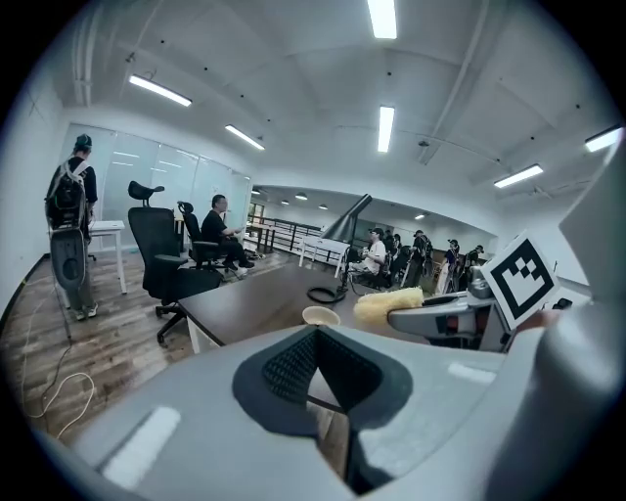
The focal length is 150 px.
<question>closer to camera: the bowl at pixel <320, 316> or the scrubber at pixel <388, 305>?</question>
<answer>The scrubber is the nearer one.</answer>
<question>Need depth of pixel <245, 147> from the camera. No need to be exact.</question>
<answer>Close to 12 feet.</answer>
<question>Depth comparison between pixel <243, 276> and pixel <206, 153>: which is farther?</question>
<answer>My answer is pixel <206, 153>.</answer>
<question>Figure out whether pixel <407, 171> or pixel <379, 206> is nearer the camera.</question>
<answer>Pixel <407, 171>, I think.</answer>
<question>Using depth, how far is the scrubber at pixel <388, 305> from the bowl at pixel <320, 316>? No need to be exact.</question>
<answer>Somewhere around 1 foot.</answer>
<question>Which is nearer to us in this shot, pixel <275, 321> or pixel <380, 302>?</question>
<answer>Pixel <380, 302> is the nearer one.</answer>
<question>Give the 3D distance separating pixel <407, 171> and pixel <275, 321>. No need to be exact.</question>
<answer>~14 feet</answer>
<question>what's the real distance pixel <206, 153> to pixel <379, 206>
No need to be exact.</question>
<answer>I get 17 feet.</answer>
